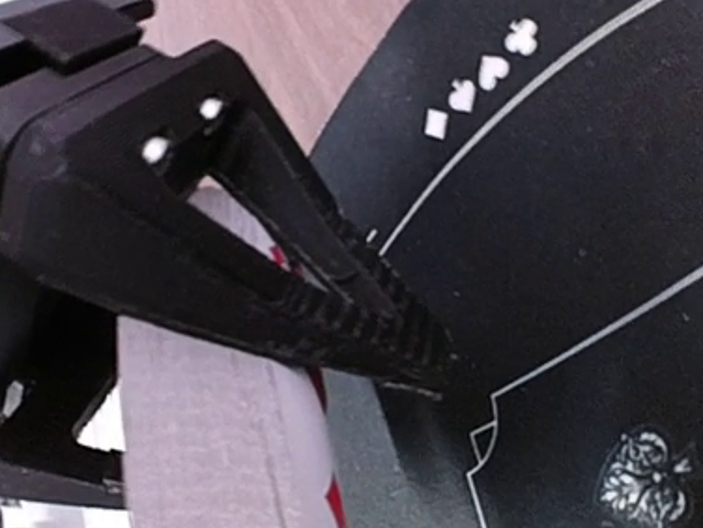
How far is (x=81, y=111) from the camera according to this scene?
0.266 ft

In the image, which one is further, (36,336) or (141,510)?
(36,336)

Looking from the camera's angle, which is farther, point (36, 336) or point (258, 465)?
point (36, 336)

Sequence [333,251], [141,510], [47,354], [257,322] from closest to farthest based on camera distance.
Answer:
1. [141,510]
2. [257,322]
3. [333,251]
4. [47,354]

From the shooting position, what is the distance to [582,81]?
0.402 feet

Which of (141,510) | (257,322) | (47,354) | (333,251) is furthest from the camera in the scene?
(47,354)

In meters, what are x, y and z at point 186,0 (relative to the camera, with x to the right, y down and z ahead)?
(-0.098, -0.155, 0.345)

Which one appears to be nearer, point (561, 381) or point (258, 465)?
point (258, 465)

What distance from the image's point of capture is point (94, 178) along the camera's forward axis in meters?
0.077

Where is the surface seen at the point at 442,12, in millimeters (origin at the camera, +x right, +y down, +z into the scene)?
(24, -67, 160)

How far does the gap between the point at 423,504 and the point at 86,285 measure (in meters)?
0.103

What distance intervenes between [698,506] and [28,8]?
14.5cm

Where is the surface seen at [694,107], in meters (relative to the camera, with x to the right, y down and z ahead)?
(0.062, -0.028, 0.101)

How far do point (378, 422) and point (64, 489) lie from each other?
0.272 feet

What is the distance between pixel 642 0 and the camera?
0.111 m

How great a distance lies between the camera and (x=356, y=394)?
177mm

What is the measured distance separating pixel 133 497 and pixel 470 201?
10.3cm

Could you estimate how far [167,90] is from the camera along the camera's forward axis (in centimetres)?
9.8

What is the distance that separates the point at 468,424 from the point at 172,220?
0.088 meters

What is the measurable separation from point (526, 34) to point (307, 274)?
2.93 inches

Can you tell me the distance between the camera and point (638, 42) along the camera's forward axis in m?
0.112

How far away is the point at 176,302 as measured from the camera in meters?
0.089

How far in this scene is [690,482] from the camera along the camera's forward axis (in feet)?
0.316
